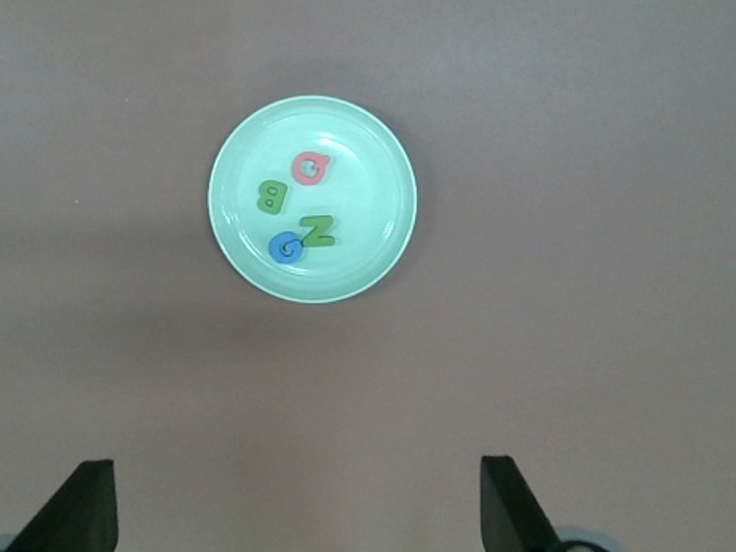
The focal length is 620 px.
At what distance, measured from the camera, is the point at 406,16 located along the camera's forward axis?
57.1cm

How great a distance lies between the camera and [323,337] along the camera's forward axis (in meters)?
0.64

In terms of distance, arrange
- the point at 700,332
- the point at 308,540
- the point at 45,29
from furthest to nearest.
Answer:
the point at 308,540, the point at 700,332, the point at 45,29

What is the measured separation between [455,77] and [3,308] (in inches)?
20.28

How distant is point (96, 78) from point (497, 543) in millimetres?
582

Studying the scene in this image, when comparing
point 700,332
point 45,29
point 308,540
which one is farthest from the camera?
point 308,540

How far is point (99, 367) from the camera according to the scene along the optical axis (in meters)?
0.64

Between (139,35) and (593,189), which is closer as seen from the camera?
(139,35)

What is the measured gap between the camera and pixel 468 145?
59.9cm

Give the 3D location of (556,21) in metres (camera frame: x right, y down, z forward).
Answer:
(0.177, -0.240, 0.575)

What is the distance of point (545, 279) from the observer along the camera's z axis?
630 mm

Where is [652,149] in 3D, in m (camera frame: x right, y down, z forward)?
(0.275, -0.124, 0.603)

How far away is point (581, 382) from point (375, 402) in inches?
8.44

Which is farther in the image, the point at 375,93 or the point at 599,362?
the point at 599,362

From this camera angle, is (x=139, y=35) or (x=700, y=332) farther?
(x=700, y=332)

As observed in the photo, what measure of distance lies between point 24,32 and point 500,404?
1.977 feet

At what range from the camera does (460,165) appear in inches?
23.72

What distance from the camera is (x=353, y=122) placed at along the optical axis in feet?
1.91

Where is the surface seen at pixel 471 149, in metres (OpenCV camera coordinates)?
(0.100, -0.124, 0.600)

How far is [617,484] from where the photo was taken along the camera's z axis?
2.239 feet

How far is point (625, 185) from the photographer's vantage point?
611 millimetres

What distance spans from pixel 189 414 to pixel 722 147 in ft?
1.97

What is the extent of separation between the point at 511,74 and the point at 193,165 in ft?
1.05
